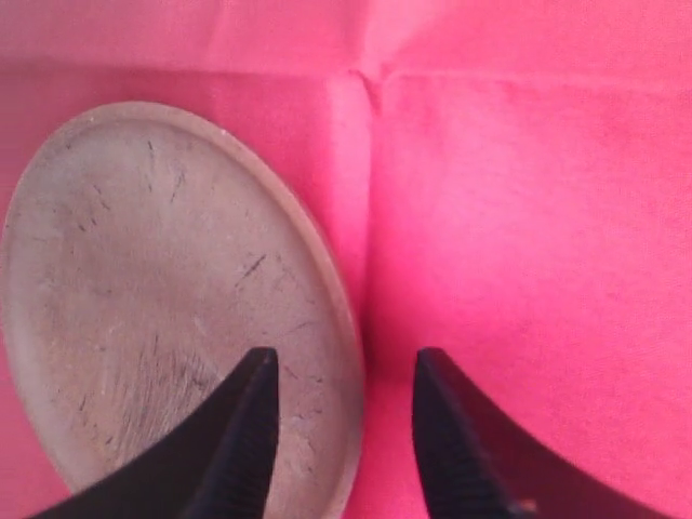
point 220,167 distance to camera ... 14.4 cm
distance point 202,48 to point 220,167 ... 3.5 cm
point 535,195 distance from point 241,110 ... 8.1 cm
